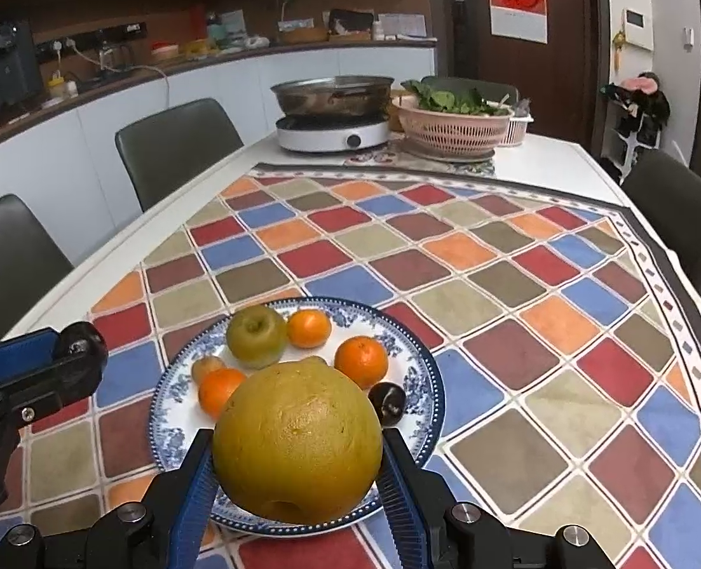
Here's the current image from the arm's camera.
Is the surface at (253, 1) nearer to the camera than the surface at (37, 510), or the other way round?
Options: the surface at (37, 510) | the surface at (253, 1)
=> the surface at (37, 510)
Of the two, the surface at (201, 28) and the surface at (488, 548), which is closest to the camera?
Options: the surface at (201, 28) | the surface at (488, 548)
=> the surface at (488, 548)
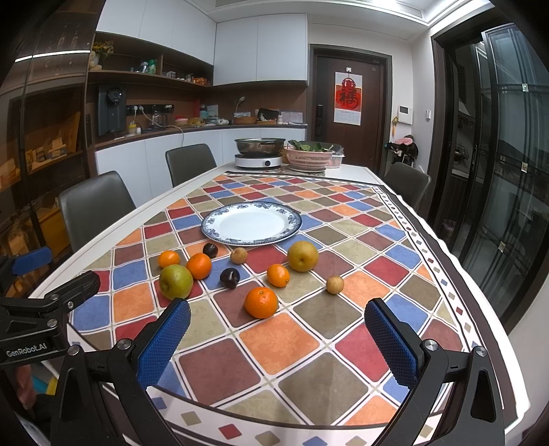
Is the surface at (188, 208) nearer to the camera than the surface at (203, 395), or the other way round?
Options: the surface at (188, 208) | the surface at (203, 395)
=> the surface at (203, 395)
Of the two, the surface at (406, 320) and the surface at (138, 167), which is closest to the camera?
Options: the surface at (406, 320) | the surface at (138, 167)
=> the surface at (406, 320)
